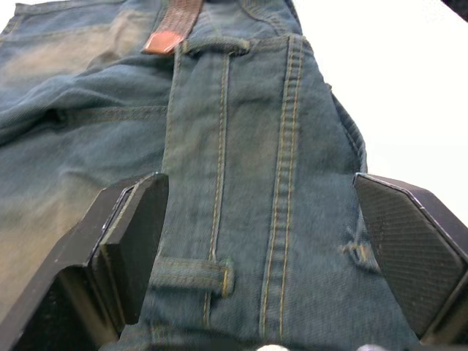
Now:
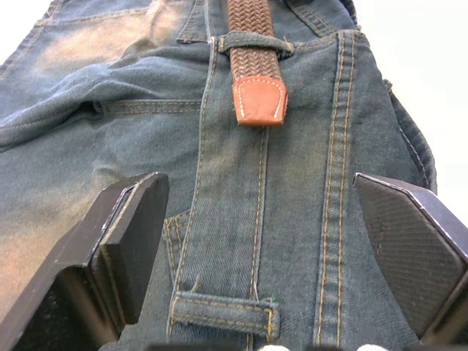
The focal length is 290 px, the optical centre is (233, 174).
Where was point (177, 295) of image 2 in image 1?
hidden
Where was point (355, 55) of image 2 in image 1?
[302, 58]
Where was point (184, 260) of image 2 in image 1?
hidden
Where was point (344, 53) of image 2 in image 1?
[293, 56]
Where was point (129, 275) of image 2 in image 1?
on the gripper
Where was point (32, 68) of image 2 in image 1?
out of view
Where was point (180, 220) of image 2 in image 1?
hidden
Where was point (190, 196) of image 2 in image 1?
hidden
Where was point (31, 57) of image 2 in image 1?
out of view
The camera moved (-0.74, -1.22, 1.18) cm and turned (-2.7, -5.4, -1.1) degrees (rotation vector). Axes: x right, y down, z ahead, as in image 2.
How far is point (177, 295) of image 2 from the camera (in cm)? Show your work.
Match in image 1: hidden, so can't triangulate
Estimated depth ≈ 13.5 cm
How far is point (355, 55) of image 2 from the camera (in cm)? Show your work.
Match in image 1: (302, 58)
Lens distortion: small
With the camera's turn undone = (302, 58) rotated by (2.7, 5.4, 1.1) degrees = (336, 40)
Disparity in x = 336 − 355 = -19 px
Pixels from centre = 336 − 233 = 103 px
Depth = (focal length × move right − pixels from centre × move ahead) ÷ disparity = (290 × (-0.74) − 103 × 1.18) ÷ (-19) = (-214.6 − 121.54) ÷ (-19) = -336.14 ÷ (-19) = 17.7 cm
